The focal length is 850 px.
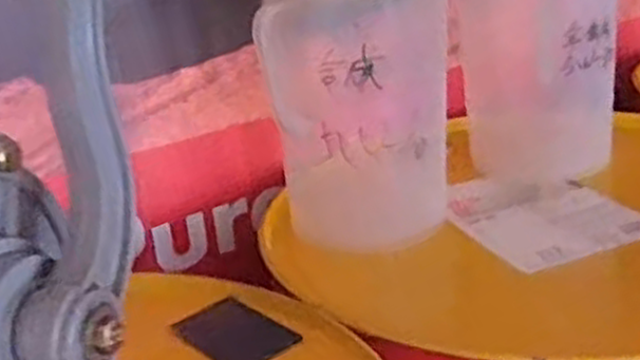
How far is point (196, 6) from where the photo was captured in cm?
92.5

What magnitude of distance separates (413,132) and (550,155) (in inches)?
10.80

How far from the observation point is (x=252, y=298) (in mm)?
738

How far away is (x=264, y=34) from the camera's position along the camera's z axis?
72.7cm

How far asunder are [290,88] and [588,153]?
411mm

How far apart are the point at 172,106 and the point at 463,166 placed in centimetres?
36.0

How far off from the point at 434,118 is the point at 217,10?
0.283 metres

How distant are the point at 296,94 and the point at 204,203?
274 mm

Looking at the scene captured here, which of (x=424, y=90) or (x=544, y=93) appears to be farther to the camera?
(x=544, y=93)

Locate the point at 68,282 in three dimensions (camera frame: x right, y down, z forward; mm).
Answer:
(-74, 30, 250)

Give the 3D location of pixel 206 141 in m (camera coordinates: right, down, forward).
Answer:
(-0.130, -0.044, 0.974)

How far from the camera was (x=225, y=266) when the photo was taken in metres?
1.007

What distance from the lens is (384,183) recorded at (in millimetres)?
797

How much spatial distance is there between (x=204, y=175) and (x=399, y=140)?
287 mm

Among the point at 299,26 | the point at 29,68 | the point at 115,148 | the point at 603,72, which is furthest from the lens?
the point at 603,72

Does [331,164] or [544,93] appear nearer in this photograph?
[331,164]

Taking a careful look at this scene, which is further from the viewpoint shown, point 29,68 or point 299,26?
point 29,68

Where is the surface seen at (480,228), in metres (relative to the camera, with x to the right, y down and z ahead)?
(0.162, 0.049, 0.854)

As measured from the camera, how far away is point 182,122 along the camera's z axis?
3.116 ft

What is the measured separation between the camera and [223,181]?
99.3cm

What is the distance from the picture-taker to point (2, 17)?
0.809 meters

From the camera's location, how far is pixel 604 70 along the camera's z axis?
0.915 metres

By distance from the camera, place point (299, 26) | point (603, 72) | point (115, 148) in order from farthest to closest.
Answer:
point (603, 72) > point (299, 26) > point (115, 148)
